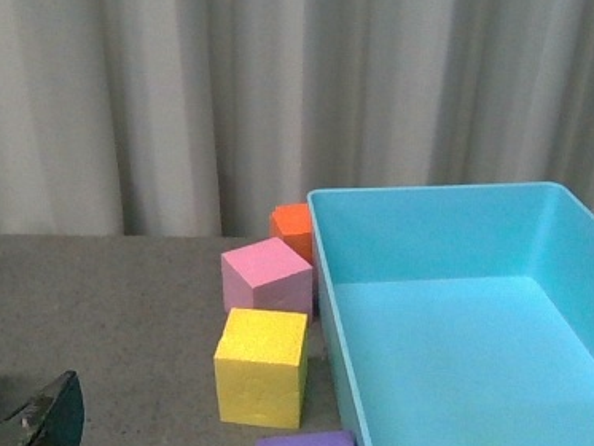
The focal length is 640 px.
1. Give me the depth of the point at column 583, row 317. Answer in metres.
0.549 m
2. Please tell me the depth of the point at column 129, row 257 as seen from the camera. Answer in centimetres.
67.5 cm
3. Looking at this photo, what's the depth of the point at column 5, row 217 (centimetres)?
71.6 cm
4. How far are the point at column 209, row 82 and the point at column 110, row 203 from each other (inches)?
7.2 in
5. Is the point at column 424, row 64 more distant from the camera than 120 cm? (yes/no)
no
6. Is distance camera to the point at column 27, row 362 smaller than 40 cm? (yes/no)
no
